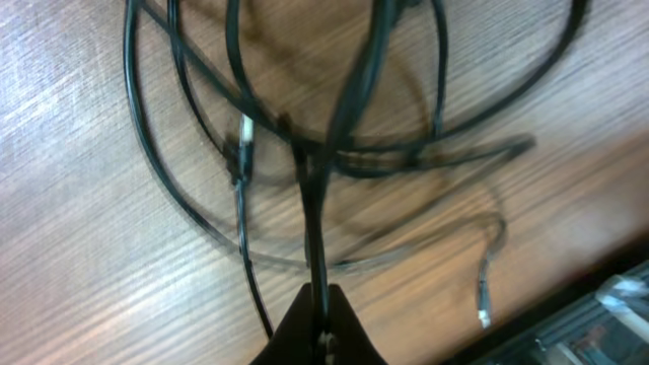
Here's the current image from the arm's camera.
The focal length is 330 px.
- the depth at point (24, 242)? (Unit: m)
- 0.134 m.
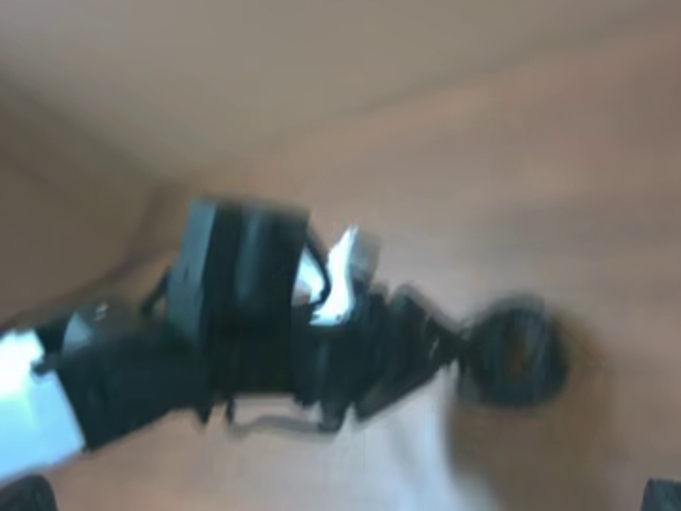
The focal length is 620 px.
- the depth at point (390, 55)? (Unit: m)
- 0.709 m.
